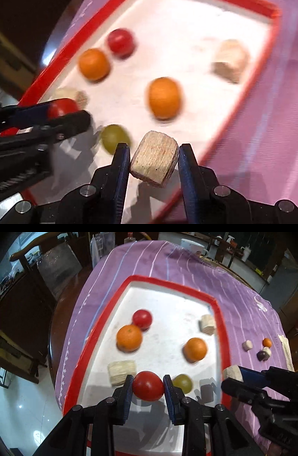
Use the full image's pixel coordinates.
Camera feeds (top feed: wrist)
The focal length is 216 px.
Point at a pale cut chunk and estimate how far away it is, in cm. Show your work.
Location: (155, 162)
Edges: (144, 181), (167, 135)
Size in the image = sqrt((167 - 144)^2 + (181 - 135)^2) = 51 px
True size ≈ 2.8 cm
Distance = focal length * true size / size in the image = 216 * 2.8 / 51 = 11.9 cm
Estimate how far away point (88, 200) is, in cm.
7.1
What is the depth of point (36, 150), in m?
0.102
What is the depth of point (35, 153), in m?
0.098
